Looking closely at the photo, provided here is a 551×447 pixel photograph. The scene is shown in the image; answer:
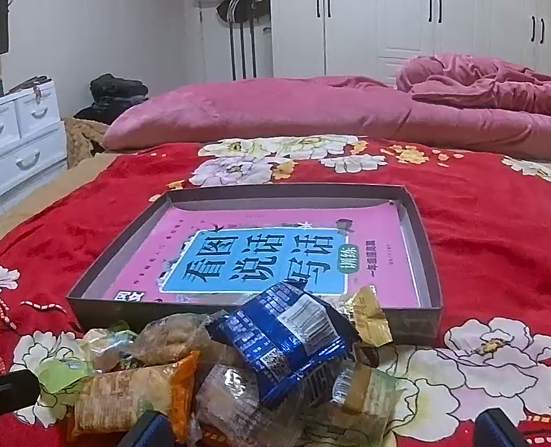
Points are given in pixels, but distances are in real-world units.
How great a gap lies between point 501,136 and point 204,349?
0.804m

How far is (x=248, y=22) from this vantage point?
3100mm

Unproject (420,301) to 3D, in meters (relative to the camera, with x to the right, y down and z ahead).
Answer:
(0.115, 0.059, 0.266)

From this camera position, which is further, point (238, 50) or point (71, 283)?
point (238, 50)

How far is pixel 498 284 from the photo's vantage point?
0.277 m

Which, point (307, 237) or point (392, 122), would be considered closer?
point (307, 237)

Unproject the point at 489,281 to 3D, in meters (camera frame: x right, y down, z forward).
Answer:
(0.189, 0.044, 0.279)

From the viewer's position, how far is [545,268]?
27.4 cm

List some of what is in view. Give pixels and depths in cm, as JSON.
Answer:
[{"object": "rumpled pink quilt", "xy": [519, 96], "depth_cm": 75.4}, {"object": "blue packet", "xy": [280, 335], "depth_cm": 18.0}, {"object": "shallow grey box", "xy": [416, 226], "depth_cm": 34.3}, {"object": "gold packet", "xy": [369, 317], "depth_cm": 20.4}, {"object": "pink pillow", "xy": [242, 114], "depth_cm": 79.7}, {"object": "orange packet", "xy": [130, 394], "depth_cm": 17.5}]

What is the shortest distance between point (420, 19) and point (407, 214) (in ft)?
8.399

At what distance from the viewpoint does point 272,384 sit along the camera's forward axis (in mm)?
164

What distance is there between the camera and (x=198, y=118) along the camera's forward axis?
824mm

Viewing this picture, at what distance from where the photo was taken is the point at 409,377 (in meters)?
0.201

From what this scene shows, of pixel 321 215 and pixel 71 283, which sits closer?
pixel 71 283

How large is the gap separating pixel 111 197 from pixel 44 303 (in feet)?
0.954

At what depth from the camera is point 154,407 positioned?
16.4 cm

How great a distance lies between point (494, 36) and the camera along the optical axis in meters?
2.096
